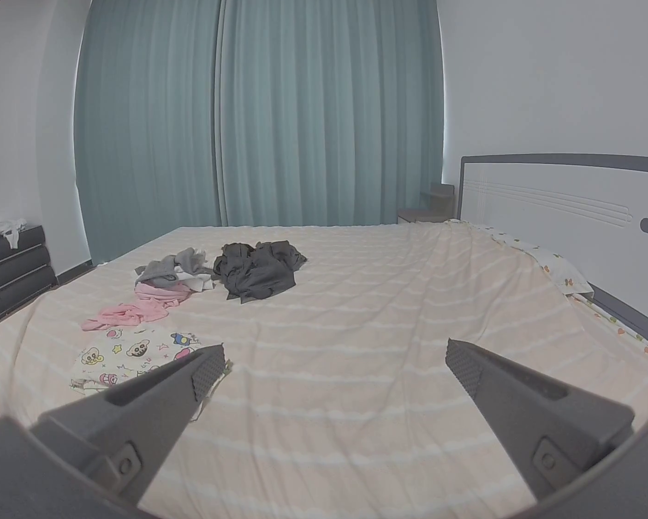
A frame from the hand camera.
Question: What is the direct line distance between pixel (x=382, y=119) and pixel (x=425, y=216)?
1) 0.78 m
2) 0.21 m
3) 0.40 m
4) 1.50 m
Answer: 1) 0.78 m

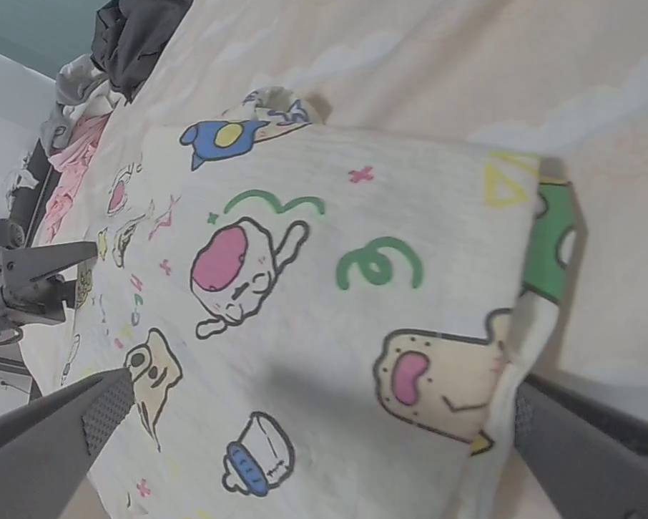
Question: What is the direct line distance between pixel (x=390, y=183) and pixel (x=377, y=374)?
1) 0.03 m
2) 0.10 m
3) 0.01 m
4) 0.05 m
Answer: 4) 0.05 m

